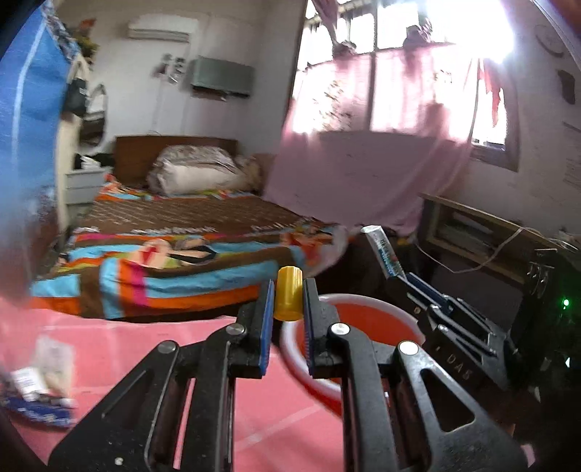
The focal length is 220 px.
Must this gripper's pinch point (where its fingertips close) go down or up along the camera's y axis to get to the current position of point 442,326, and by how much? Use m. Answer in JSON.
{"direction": "down", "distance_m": 0.023}

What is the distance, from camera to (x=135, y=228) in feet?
2.903

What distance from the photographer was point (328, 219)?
4.718 ft

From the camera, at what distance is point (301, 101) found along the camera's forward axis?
1.605 metres

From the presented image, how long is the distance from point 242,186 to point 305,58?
139.7cm

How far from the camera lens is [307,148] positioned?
1.575m

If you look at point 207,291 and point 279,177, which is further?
point 279,177

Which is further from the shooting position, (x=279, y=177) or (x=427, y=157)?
(x=279, y=177)

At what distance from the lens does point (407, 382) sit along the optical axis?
0.156 ft

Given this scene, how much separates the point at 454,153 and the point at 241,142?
90.60 inches

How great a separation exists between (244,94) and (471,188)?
8.297ft

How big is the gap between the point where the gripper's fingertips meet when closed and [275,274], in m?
0.561

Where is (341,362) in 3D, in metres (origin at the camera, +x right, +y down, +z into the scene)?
(0.018, 0.043, 0.063)

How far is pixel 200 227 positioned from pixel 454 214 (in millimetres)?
1123

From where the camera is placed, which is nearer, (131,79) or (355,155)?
(355,155)

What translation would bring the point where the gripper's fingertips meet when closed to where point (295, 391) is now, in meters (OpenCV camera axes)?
(0.011, 0.158, 0.089)

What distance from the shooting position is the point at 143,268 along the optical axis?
49.4 centimetres

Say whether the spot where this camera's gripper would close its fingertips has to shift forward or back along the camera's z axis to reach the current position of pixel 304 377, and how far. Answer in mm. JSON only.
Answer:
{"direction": "forward", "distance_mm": 122}

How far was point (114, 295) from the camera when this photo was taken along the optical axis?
40.0 cm

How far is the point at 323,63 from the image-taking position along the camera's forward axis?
54.72 inches

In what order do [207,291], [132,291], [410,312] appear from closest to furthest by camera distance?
[410,312], [132,291], [207,291]

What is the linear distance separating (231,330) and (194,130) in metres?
2.624

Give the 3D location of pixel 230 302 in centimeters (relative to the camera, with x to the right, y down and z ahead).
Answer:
(-15.8, 20.0, 59.3)

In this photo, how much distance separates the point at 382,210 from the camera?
110.4 centimetres

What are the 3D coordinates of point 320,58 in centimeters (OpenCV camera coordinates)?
(29.0, -147.9, 147.5)

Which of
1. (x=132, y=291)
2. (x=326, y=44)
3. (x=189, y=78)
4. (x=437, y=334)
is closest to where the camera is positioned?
(x=437, y=334)

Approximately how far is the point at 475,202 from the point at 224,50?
288.7 centimetres
